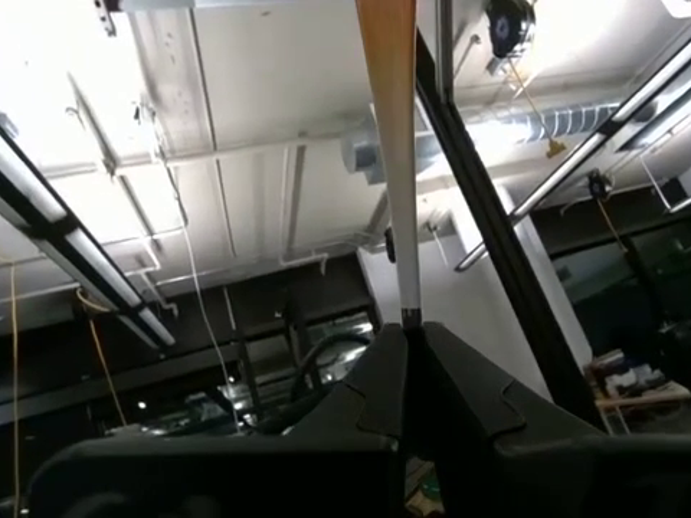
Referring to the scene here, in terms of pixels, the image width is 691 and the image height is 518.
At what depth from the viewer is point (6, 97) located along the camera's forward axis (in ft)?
7.51

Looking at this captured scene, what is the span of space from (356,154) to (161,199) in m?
1.47

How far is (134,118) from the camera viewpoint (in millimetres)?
2698

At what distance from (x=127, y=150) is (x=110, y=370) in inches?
104.95

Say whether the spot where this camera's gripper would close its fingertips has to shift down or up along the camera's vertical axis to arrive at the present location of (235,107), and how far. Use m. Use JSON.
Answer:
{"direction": "up", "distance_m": 0.955}

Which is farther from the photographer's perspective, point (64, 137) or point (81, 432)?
point (81, 432)

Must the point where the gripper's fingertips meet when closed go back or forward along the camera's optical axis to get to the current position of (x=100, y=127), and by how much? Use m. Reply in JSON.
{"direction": "forward", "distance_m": 2.562}

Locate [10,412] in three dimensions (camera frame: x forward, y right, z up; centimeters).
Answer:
(433.9, -302.6, -139.1)

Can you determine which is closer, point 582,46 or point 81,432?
point 582,46

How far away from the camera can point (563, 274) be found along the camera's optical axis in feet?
16.86

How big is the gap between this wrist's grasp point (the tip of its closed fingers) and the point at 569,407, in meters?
0.53

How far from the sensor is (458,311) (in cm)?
525.6

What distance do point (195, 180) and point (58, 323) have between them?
2.50 meters

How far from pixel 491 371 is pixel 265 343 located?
514.6cm

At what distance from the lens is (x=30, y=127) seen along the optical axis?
2498 millimetres

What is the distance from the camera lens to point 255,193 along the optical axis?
3870 millimetres

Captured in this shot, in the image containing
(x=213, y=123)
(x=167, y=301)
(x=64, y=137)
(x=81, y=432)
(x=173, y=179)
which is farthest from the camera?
(x=167, y=301)

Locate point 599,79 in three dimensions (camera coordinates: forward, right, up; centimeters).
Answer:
(374.9, 211.3, 149.0)

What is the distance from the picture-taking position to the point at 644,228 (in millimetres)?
5375

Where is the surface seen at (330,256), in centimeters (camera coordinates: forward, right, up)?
(557.5, -16.9, 2.5)

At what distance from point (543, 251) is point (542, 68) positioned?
2449mm

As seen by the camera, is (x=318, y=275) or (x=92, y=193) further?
(x=318, y=275)

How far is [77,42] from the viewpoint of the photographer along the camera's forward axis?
2.16 metres

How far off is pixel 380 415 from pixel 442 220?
5.51 m

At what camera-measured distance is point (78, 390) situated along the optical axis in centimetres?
452.9

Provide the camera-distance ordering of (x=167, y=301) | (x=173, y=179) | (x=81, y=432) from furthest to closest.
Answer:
(x=167, y=301), (x=81, y=432), (x=173, y=179)

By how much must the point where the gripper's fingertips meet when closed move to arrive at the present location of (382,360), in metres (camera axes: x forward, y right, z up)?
(-0.024, -0.009, 0.002)
